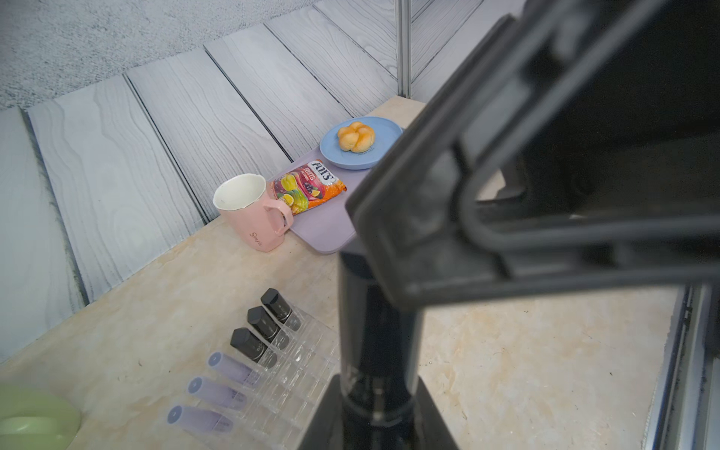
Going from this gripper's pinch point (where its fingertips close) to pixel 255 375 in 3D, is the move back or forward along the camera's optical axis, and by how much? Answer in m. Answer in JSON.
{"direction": "forward", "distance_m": 0.221}

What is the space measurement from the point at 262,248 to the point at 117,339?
0.232 m

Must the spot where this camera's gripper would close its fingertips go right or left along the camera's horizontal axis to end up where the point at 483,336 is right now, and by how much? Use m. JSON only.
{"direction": "right", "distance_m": 0.147}

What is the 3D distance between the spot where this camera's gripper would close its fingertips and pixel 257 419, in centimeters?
27.4

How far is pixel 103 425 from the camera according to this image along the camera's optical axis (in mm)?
303

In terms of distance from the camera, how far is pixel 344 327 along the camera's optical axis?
68 millimetres

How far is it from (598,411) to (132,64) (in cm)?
74.3

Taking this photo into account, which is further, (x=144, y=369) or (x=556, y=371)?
(x=144, y=369)

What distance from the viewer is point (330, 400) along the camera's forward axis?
7.6cm

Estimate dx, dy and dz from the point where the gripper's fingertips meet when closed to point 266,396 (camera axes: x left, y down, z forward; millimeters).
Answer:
(124, 127, 208)

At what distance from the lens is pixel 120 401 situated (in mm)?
317

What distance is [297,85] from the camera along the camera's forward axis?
1.903 feet

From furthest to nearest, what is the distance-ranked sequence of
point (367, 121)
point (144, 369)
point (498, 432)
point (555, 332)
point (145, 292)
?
1. point (367, 121)
2. point (145, 292)
3. point (144, 369)
4. point (555, 332)
5. point (498, 432)

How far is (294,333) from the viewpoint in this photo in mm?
342

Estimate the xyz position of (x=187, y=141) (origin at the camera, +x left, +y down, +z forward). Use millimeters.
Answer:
(332, -167, 462)

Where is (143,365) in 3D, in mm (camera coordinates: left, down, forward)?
(306, 160, 341)

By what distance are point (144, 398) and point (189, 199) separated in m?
0.319

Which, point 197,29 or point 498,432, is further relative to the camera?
point 197,29

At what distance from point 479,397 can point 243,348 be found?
0.264 m

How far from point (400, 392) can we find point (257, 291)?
372mm

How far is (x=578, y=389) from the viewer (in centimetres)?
27.8

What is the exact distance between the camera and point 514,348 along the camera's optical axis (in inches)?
12.19

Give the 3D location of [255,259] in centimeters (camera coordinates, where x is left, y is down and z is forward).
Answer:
(19.3, 3.4, 43.1)

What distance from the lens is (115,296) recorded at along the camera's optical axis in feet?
1.363

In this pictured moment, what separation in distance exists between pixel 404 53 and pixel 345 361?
0.826 m

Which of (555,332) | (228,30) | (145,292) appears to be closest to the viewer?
(555,332)
